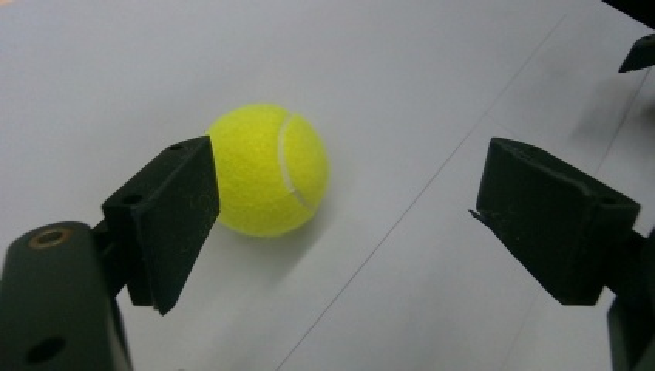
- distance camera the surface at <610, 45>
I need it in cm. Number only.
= 33.6
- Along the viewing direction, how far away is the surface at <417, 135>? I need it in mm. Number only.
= 242
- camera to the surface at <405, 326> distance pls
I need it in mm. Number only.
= 182
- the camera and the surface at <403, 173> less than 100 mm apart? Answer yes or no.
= No
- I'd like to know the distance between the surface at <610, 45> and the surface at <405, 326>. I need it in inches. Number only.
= 14.2
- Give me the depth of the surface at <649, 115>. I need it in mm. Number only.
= 297
